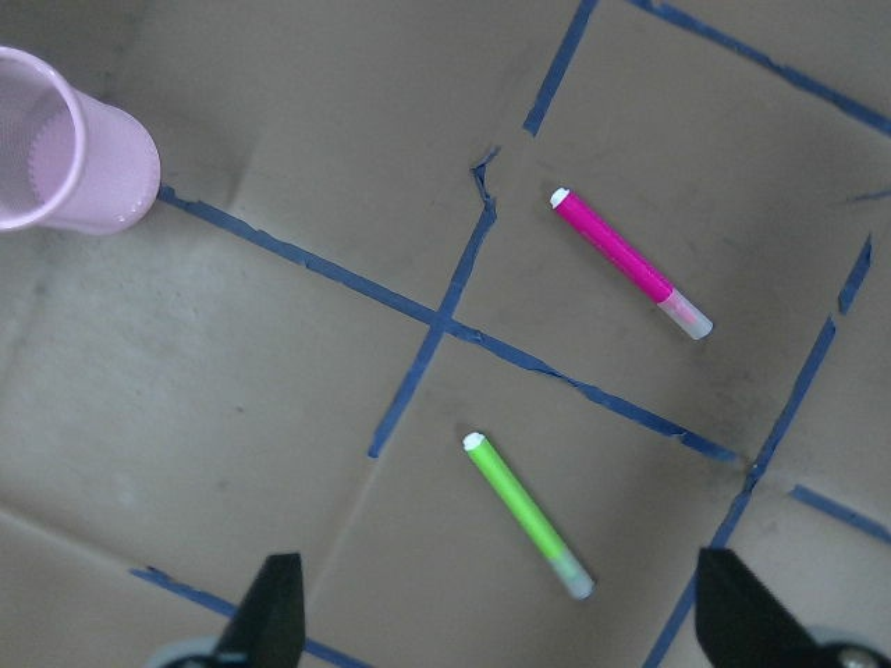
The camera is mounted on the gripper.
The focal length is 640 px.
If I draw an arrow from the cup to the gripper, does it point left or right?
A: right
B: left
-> A
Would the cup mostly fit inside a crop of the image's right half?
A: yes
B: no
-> B
